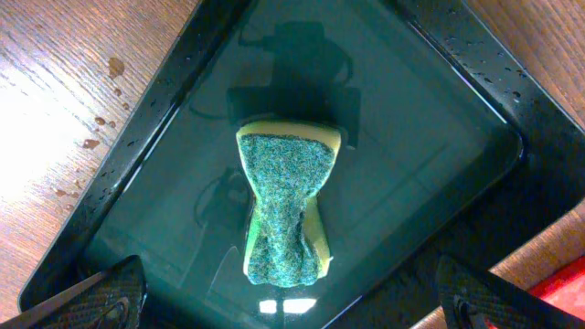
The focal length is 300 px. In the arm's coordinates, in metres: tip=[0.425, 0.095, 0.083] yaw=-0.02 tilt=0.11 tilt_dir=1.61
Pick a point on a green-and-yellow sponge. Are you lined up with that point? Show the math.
Green-and-yellow sponge: pixel (288, 206)
Spot straight below the gripper: (293, 189)
Gap right in the image ≈ -0.003 m
Gap up in the image ≈ -0.010 m
Image right, in the arm's axes = (cos(yaw), sin(yaw)) = (cos(-0.02), sin(-0.02)) = (1.000, -0.020)
Image up, in the arm's axes = (-sin(yaw), cos(yaw)) = (0.020, 1.000)
Move = gap right × image right + gap up × image up = -0.003 × (1.000, -0.020) + (-0.010) × (0.020, 1.000) = (-0.003, -0.010) m
Goal = tip + move = (0.425, 0.095) + (-0.003, -0.010) = (0.422, 0.085) m
Length of the move = √((-0.003)² + (-0.010)²) = 0.010 m
Lined up (within 0.02 m)? 0.010 < 0.02, so yes
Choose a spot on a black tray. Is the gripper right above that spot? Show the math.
Black tray: pixel (440, 119)
Spot straight below the gripper: (293, 189)
Gap right in the image ≈ 0.083 m
Gap up in the image ≈ 0.033 m
Image right, in the arm's axes = (cos(yaw), sin(yaw)) = (cos(-0.02), sin(-0.02)) = (1.000, -0.020)
Image up, in the arm's axes = (-sin(yaw), cos(yaw)) = (0.020, 1.000)
Move = gap right × image right + gap up × image up = 0.083 × (1.000, -0.020) + 0.033 × (0.020, 1.000) = (0.084, 0.031) m
Goal = tip + move = (0.425, 0.095) + (0.084, 0.031) = (0.509, 0.126) m
Length of the move = √(0.084² + 0.031²) = 0.090 m
Lined up (within 0.02 m)? 0.090 ≥ 0.02, so no
